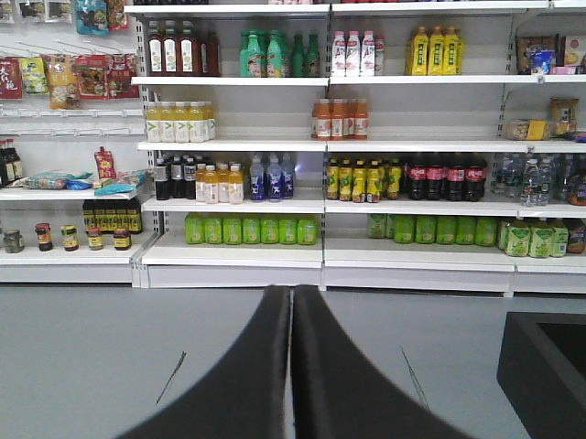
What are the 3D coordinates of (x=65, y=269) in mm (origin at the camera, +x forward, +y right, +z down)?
(2238, -1100, 311)

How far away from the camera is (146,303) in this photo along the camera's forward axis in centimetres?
210.5

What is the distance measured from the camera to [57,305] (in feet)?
6.846

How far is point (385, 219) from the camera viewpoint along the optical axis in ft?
7.900

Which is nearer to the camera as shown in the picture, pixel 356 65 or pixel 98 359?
pixel 98 359

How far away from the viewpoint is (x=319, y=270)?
2.178m

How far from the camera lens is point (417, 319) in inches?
77.41

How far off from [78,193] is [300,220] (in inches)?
42.67

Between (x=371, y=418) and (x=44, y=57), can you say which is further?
(x=44, y=57)

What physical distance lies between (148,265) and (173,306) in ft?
0.894

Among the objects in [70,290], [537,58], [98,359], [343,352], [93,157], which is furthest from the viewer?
[93,157]

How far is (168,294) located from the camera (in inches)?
85.90

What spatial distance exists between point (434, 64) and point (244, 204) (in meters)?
1.081

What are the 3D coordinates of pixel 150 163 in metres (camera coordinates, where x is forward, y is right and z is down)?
(2.495, -0.767, -0.234)

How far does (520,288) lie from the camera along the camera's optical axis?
215.5 centimetres

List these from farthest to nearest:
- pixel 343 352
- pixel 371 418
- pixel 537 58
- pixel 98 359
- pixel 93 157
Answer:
pixel 93 157 > pixel 537 58 > pixel 98 359 > pixel 343 352 > pixel 371 418

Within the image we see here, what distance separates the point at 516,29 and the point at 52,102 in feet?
7.642

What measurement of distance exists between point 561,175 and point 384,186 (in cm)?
84.8

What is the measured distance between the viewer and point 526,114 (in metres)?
2.282

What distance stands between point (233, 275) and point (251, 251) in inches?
6.47

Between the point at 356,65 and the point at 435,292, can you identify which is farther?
the point at 435,292

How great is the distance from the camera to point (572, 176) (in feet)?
7.112

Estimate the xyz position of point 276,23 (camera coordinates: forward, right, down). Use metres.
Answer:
(2.203, -0.070, -0.886)
